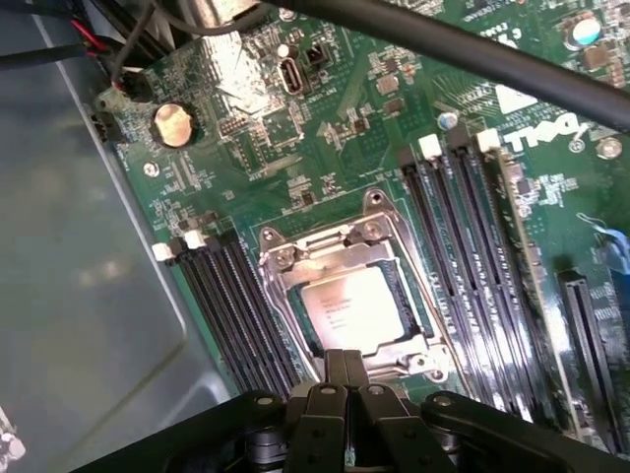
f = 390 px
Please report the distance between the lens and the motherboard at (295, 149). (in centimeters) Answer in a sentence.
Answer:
The distance from the camera to the motherboard at (295, 149) is 18.0 centimeters.
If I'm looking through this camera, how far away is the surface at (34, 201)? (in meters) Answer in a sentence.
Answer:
The distance between the lens and the surface at (34, 201) is 0.154 meters.
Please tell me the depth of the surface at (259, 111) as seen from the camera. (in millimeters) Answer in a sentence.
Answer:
The surface at (259, 111) sits 179 millimeters from the camera.
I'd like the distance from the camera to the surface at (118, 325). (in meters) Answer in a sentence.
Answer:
From the viewpoint of this photo, the surface at (118, 325) is 0.175 meters away.
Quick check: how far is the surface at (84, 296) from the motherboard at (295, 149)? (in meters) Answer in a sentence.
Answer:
The surface at (84, 296) and the motherboard at (295, 149) are 0.112 meters apart.
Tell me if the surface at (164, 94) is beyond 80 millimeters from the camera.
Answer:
yes
